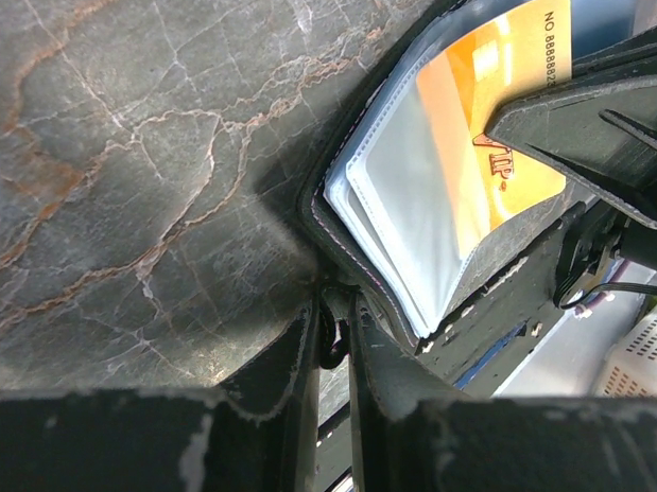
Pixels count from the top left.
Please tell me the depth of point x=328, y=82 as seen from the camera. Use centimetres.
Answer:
12.0 cm
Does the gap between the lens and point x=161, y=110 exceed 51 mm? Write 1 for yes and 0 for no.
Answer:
1
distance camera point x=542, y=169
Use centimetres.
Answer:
17.7 cm
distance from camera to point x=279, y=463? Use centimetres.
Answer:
6.1 cm
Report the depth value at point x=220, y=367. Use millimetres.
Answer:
136 mm
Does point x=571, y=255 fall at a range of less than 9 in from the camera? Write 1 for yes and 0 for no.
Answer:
0
